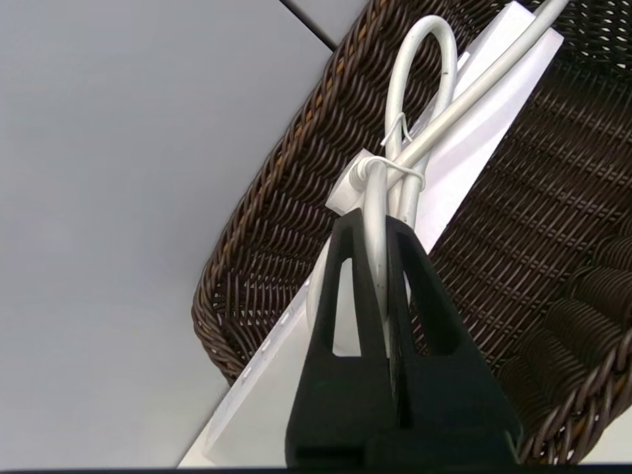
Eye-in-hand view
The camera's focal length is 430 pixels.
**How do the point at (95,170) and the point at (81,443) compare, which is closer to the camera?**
the point at (95,170)

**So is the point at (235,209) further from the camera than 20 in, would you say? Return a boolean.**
false

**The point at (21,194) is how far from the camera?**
6.9 in

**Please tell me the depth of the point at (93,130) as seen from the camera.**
7.0 in

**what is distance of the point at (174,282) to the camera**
10.3 in

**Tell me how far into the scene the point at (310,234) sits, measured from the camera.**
11.3 in

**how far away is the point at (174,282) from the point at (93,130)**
4.3 in

